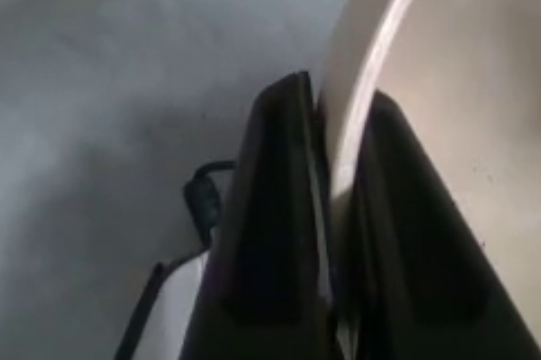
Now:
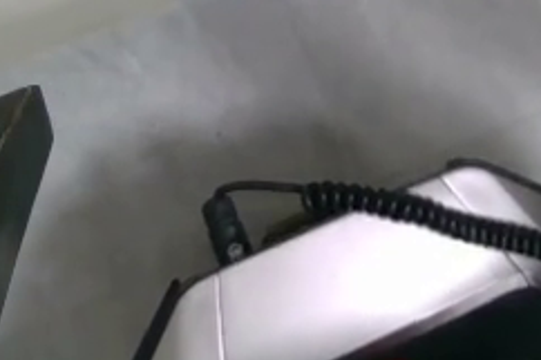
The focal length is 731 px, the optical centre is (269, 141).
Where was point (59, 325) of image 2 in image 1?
[50, 314]
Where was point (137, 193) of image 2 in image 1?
[122, 178]
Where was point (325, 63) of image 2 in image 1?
[306, 38]
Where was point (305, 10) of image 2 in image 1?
out of view
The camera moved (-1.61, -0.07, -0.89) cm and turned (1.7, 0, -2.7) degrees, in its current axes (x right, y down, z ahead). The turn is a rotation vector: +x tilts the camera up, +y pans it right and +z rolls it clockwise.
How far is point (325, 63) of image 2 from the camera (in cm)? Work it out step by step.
Match in image 1: (306, 38)
Lens distortion: small
Without the rotation = (306, 38) rotated by (-1.7, 0, 2.7) degrees = (310, 62)
Shift in x = 310 − 325 = -15 px
Pixels from centre = 310 − 269 = 41 px
Depth = (focal length × move right − pixels from centre × move ahead) / shift = (731 × (-1.61) − 41 × (-0.89)) / (-15) = (-1176.91 − (-36.49)) / (-15) = -1140.42 / (-15) = 76.0 cm
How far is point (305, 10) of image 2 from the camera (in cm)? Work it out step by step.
Match in image 1: out of view, so can't triangulate
Depth by eye ≈ 77.7 cm
